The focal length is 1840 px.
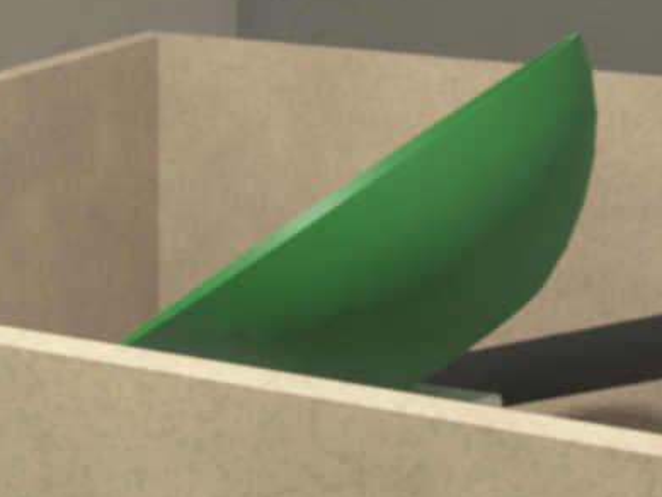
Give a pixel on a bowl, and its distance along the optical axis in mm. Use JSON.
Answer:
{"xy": [409, 244], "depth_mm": 453}

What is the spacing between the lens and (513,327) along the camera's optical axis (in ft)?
2.505

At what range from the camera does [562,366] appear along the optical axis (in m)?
0.626

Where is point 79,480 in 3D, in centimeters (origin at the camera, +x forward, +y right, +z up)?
(38.7, -5.3, -4.9)

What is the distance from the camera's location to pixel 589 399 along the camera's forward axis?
2.486 ft

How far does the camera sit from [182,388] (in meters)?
0.371

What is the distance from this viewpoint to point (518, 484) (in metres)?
0.347

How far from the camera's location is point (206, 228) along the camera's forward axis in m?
0.810

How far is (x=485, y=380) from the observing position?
637 mm

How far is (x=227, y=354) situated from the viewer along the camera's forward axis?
467mm

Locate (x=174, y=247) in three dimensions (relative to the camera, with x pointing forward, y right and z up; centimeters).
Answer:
(81.8, -7.0, 0.0)
